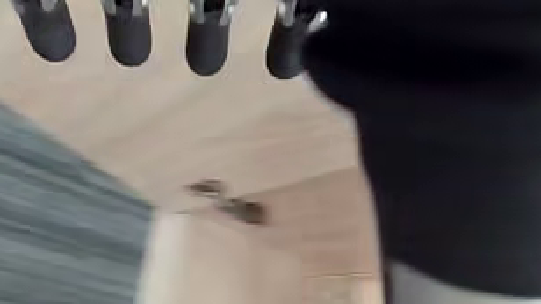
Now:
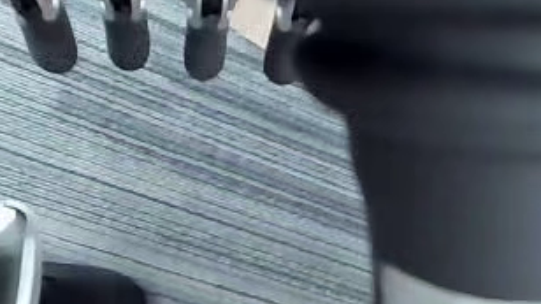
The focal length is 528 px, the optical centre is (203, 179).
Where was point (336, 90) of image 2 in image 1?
on the gripper
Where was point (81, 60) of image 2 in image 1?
out of view
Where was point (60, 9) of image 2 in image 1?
on the gripper
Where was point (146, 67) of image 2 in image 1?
out of view
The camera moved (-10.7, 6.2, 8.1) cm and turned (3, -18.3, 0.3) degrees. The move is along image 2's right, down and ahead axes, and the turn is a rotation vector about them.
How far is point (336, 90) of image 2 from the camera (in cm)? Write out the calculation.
Match in image 1: it moves with the camera, so can't triangulate
Estimated depth: about 5.1 cm
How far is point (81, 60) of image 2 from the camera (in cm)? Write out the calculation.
Match in image 1: out of view, so can't triangulate
Estimated depth: about 52.4 cm
